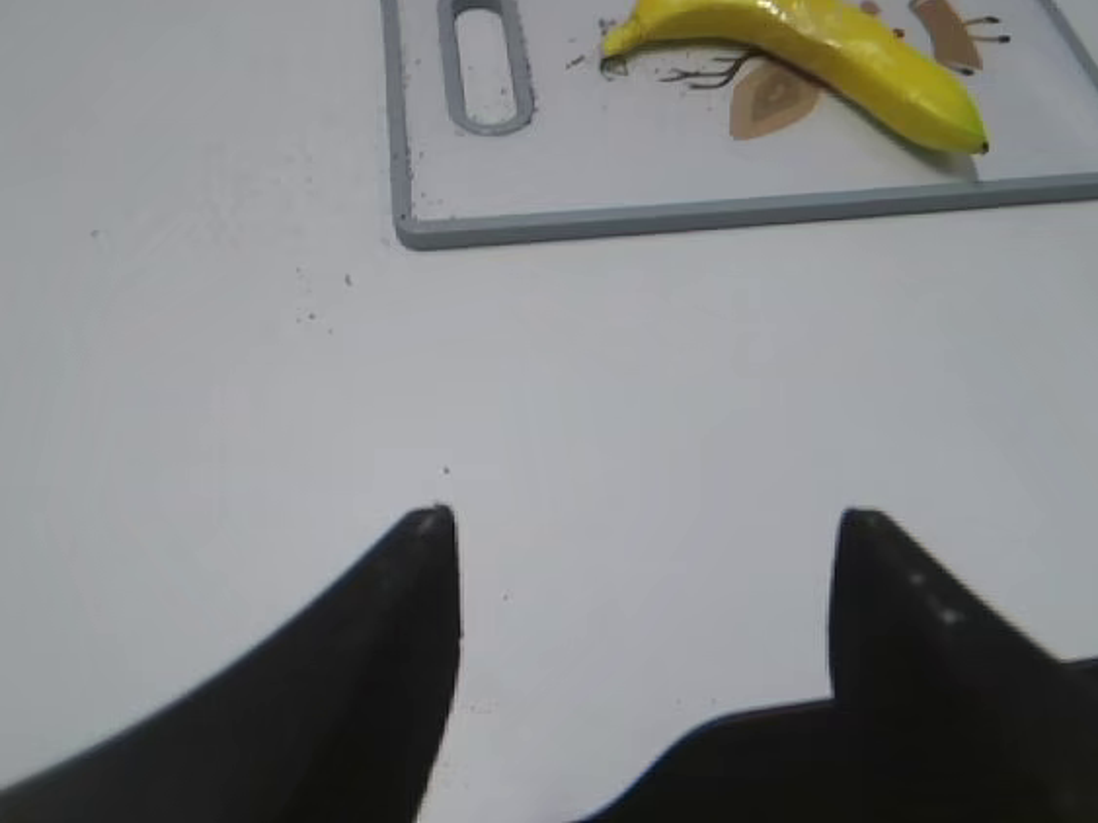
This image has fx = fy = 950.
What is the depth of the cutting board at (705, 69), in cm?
48.7
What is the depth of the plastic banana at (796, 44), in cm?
45.3
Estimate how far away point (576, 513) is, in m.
0.35
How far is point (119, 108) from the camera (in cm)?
45.4
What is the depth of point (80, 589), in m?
0.33
